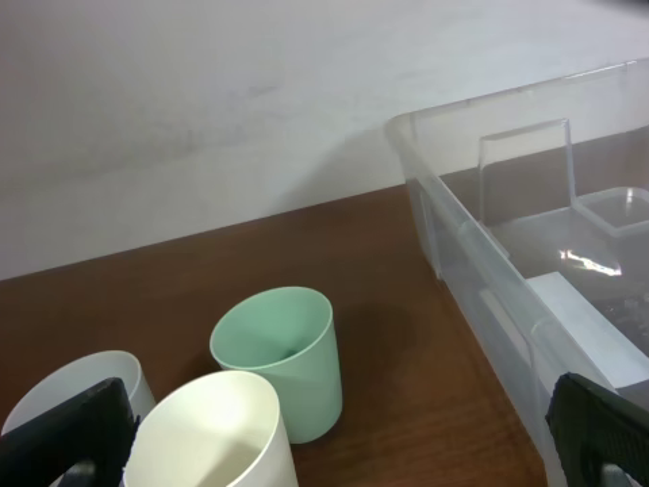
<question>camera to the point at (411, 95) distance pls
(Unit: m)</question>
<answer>0.577</answer>
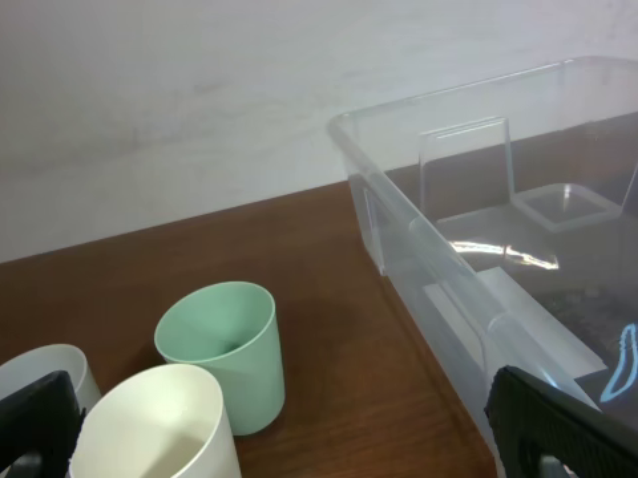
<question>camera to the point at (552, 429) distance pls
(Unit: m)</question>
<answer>0.077</answer>
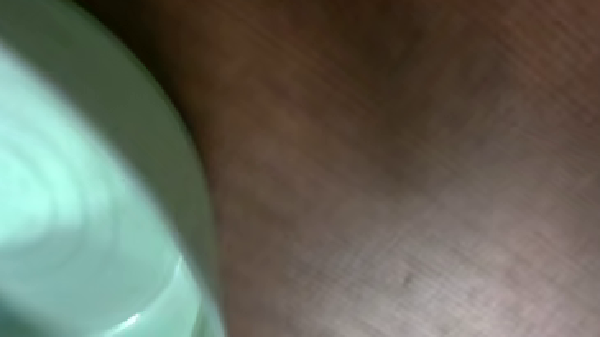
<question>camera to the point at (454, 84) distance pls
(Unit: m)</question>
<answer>0.100</answer>
